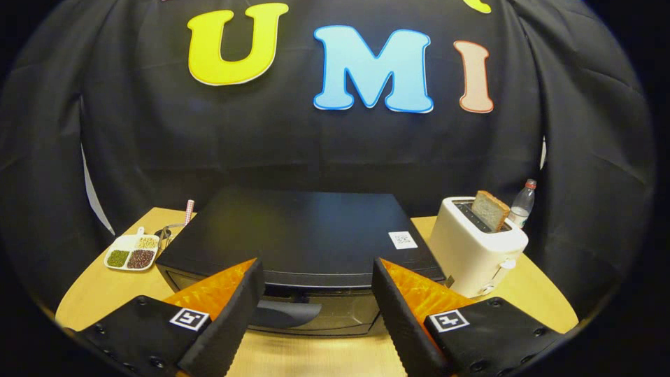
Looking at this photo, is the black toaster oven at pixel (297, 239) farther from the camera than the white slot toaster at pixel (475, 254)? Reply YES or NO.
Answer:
NO
